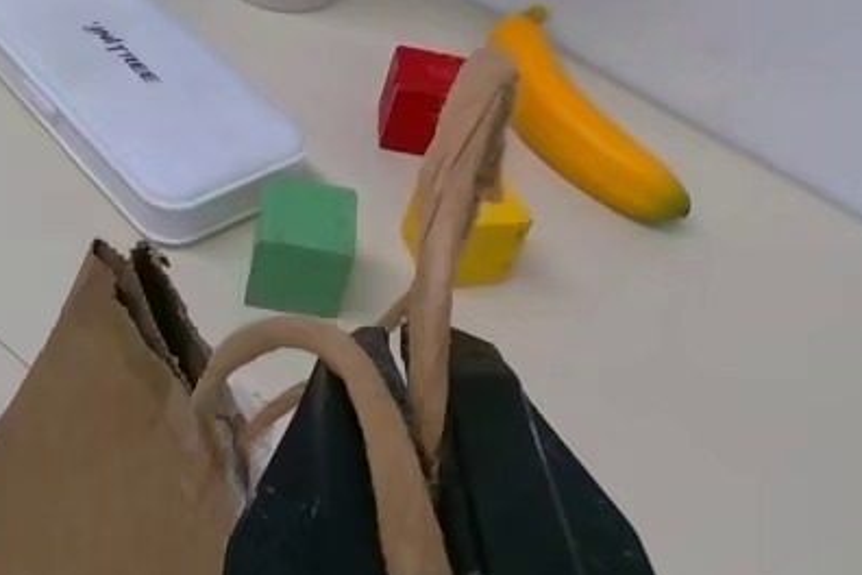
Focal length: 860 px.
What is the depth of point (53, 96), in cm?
40.5
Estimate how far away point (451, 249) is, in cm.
8.2
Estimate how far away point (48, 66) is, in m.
0.41
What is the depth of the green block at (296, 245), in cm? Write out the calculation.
Physical size ≈ 4.1 cm
Endpoints: (254, 238), (353, 255)
Size in pixels = sqrt((353 - 254)^2 + (255 - 238)^2) = 100 px
Distance from the camera = focal length * physical size / size in pixels = 860 * 4.1 / 100 = 35.3 cm
